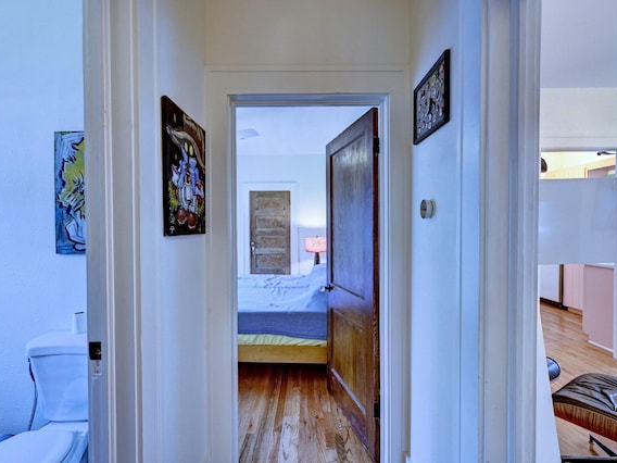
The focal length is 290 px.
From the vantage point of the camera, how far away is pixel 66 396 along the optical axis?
4.58 ft

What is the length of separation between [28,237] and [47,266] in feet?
0.57

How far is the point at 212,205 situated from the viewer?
61.4 inches

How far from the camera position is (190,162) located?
130 centimetres

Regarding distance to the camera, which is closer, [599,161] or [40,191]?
[40,191]

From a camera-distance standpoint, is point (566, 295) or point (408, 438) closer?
point (408, 438)

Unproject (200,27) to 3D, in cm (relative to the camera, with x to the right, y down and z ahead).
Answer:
(-54, -102, 145)

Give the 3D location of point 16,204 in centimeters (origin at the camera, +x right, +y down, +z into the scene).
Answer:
(-149, -14, 144)

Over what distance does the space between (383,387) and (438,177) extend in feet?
3.74

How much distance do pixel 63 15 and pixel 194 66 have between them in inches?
30.7

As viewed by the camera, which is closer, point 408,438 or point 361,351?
point 408,438

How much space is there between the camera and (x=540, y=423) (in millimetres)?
885

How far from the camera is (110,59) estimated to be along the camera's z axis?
847 mm

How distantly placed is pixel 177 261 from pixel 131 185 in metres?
0.41

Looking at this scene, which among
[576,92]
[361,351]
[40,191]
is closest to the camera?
[40,191]

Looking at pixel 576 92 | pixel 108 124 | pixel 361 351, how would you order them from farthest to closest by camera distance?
pixel 576 92 > pixel 361 351 > pixel 108 124

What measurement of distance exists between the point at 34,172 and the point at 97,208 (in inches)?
39.4

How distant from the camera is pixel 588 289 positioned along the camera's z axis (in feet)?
11.9

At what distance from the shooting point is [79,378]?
1.38 m

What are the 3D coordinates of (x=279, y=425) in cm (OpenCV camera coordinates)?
(-21, 137, 205)

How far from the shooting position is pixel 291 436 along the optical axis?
6.39ft

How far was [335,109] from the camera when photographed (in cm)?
303

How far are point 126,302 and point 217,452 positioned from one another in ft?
3.97
